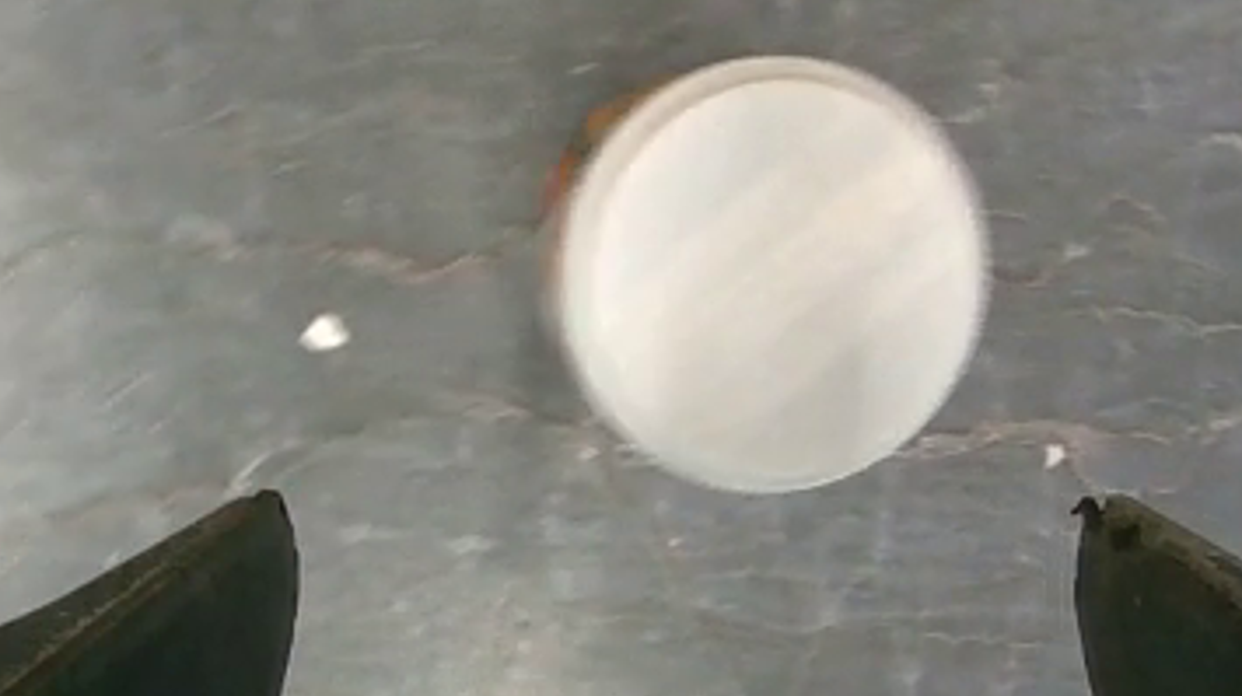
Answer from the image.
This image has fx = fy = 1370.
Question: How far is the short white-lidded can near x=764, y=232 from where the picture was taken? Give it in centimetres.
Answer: Roughly 20.2 cm from the viewpoint.

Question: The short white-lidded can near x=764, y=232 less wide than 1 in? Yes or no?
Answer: No

